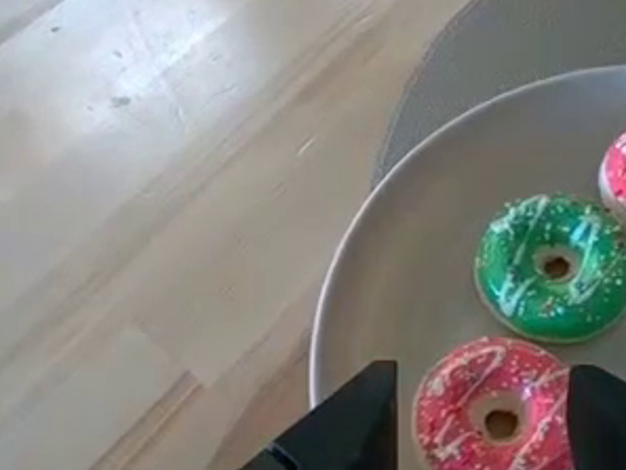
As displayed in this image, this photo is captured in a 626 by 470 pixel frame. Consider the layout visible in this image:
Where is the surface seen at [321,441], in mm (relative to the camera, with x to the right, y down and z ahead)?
(1, 23, 75)

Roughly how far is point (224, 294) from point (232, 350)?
2.4cm

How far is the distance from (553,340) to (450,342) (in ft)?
0.105

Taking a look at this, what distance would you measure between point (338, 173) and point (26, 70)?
0.183m

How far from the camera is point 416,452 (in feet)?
0.601

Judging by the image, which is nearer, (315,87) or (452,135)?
(452,135)

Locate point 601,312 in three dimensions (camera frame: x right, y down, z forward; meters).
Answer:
(0.088, 0.023, 0.196)

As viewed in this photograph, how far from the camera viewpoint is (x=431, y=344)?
0.673 feet

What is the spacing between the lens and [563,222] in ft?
0.690

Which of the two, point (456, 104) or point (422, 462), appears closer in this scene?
point (422, 462)

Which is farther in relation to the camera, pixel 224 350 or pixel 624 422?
pixel 224 350

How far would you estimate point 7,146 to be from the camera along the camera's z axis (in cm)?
34.0

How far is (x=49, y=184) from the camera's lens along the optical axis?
318mm

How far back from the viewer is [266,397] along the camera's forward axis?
232 mm

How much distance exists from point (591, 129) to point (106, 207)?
196 mm

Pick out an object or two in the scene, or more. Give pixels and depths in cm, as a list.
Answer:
- pink mini donut (494, 422): 19.0 cm

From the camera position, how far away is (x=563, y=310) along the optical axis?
0.647 feet

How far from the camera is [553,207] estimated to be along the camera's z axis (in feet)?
0.702
